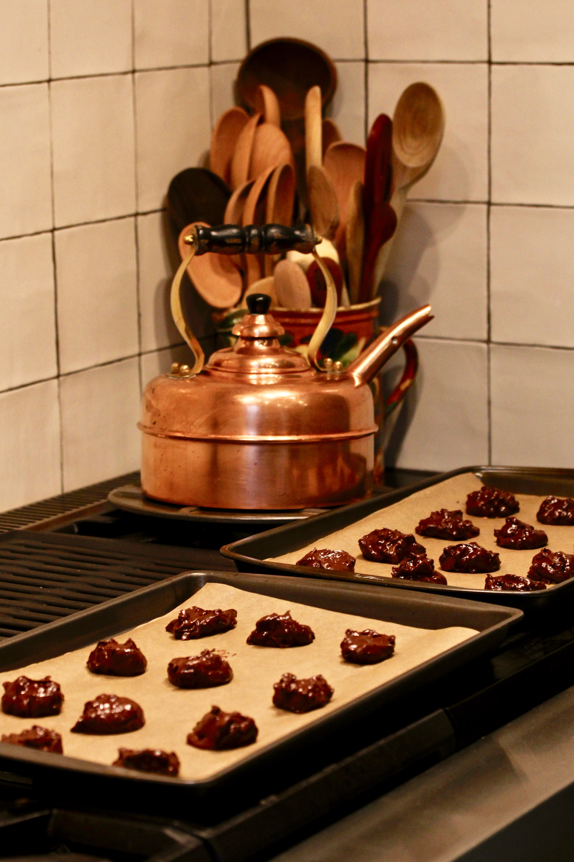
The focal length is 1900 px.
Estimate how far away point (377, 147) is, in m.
1.878
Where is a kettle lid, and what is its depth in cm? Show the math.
Location: (258, 345)
Endpoints: (231, 330), (314, 373)
Span in the image = √((314 − 231)² + (373 − 330)²) = 93 px
Real span ≈ 8.3 cm
Depth = focal length × real span / span in the image = 1900 × 8.3 / 93 = 169.6 cm
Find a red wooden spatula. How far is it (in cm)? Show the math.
Location: (377, 200)
Endpoints: (365, 302), (383, 114)
Span in the image = √((383 − 365)² + (302 − 114)²) = 189 px
Real span ≈ 18.7 cm
Depth = focal length × real span / span in the image = 1900 × 18.7 / 189 = 188.0 cm
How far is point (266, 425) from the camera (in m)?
1.638
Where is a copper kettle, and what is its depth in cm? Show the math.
Location: (263, 403)
Endpoints: (224, 507), (317, 238)
Span in the image = √((317 − 224)² + (507 − 238)²) = 285 px
Real span ≈ 25.0 cm
Depth = focal length × real span / span in the image = 1900 × 25.0 / 285 = 166.7 cm
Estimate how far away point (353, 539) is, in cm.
158.7
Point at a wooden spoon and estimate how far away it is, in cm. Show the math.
Location: (412, 150)
Endpoints: (374, 290), (427, 84)
Span in the image = √((427 − 374)² + (290 − 84)²) = 213 px
Real span ≈ 21.3 cm
Depth = focal length × real span / span in the image = 1900 × 21.3 / 213 = 190.0 cm
